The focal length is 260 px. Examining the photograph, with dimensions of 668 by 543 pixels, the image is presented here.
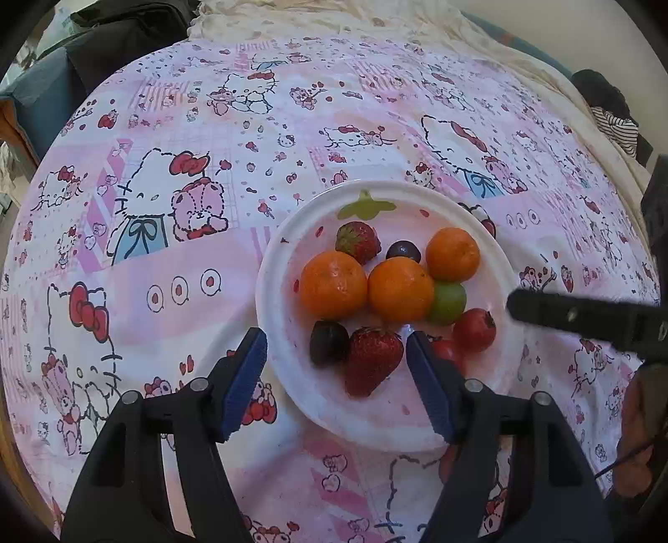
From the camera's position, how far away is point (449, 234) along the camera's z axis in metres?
0.175

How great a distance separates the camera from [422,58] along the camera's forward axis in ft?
1.396

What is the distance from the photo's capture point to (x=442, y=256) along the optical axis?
0.566 ft

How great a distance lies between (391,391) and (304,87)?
0.360 metres

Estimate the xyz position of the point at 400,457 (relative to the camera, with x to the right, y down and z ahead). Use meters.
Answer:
(0.041, 0.119, 0.127)

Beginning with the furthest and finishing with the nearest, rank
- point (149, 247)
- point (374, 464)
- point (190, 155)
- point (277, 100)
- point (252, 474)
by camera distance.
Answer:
point (277, 100)
point (190, 155)
point (149, 247)
point (374, 464)
point (252, 474)

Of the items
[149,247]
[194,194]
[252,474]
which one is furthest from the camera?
[194,194]

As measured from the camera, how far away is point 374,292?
152 mm

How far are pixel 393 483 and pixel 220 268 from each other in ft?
0.594

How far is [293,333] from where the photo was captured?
149 millimetres

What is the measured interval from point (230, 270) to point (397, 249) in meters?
0.117

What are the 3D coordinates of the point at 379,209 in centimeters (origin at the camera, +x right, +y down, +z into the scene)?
(3.6, -4.8, 20.5)

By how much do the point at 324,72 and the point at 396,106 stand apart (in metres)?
0.132

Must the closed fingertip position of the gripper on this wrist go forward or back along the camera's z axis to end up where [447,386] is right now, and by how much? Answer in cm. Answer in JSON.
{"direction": "back", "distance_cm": 5.7}

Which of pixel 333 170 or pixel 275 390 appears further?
pixel 333 170

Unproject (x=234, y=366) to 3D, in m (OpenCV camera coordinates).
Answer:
(-0.037, 0.036, 0.083)

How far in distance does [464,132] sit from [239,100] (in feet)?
0.947

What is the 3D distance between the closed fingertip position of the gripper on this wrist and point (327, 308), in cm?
2.0

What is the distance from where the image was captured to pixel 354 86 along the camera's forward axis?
298 millimetres

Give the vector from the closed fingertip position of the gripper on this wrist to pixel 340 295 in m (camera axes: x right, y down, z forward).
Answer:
(0.003, -0.020, 0.015)

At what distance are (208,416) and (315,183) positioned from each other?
17.9 cm

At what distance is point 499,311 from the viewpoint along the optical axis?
176 millimetres

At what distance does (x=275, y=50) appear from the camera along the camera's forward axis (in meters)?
0.374

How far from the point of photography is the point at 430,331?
169mm

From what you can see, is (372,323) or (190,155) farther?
(190,155)

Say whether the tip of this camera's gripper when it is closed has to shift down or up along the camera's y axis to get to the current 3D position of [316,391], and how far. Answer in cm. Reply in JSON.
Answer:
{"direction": "down", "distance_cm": 3.3}

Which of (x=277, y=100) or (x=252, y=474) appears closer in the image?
(x=252, y=474)
